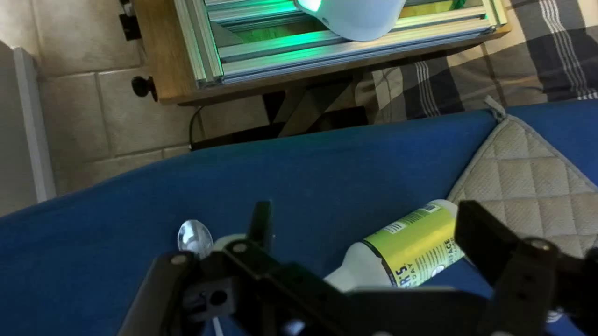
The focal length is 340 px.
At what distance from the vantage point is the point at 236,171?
38.3 centimetres

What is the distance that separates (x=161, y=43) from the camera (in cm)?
48.6

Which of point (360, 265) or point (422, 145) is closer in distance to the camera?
point (360, 265)

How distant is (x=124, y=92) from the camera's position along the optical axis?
4.064 ft

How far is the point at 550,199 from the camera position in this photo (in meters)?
0.458

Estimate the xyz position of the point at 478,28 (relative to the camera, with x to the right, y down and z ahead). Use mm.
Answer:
(286, -229, 553)

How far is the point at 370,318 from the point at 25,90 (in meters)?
1.391

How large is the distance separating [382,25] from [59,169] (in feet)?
3.863

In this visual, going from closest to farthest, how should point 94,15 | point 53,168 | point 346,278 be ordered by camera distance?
point 346,278
point 53,168
point 94,15

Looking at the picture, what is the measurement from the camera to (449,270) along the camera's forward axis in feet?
1.364

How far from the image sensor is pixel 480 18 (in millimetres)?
564

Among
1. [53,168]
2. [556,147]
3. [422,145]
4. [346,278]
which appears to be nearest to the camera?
[346,278]

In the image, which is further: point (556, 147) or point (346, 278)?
point (556, 147)

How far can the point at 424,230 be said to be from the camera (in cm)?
35.6

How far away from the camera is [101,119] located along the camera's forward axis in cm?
121.4

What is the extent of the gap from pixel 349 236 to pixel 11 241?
1.117 ft

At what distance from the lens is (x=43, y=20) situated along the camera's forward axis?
1216mm

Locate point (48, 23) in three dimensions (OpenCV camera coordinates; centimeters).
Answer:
(-89.5, -52.3, 121.9)

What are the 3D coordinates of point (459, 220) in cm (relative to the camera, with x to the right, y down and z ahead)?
(7.3, 2.3, 15.8)

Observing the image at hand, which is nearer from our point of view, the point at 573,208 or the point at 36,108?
the point at 573,208

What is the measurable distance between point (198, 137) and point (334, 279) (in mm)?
1031

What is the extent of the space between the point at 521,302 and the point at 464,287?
1.247ft

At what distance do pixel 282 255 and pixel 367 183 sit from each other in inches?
5.20
